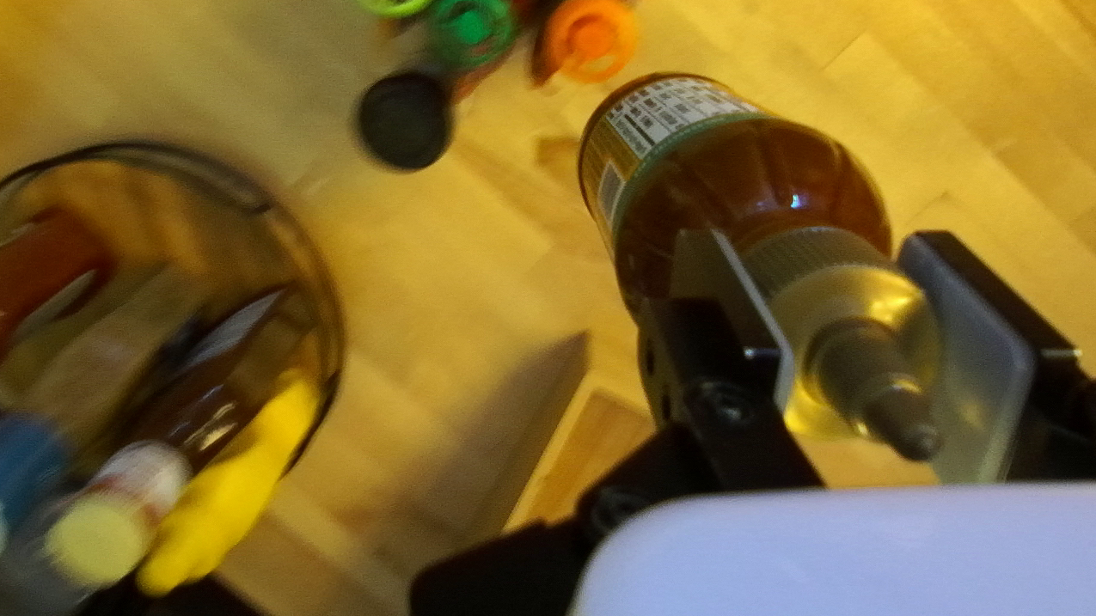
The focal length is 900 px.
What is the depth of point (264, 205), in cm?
52.4
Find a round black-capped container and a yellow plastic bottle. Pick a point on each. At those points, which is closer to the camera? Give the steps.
Round black-capped container: at (404, 119), depth ~ 40.2 cm
Yellow plastic bottle: at (230, 489), depth ~ 45.6 cm
Comparison: 40.2 < 45.6
Closer to the camera: round black-capped container
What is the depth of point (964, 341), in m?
0.133
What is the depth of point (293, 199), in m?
0.541
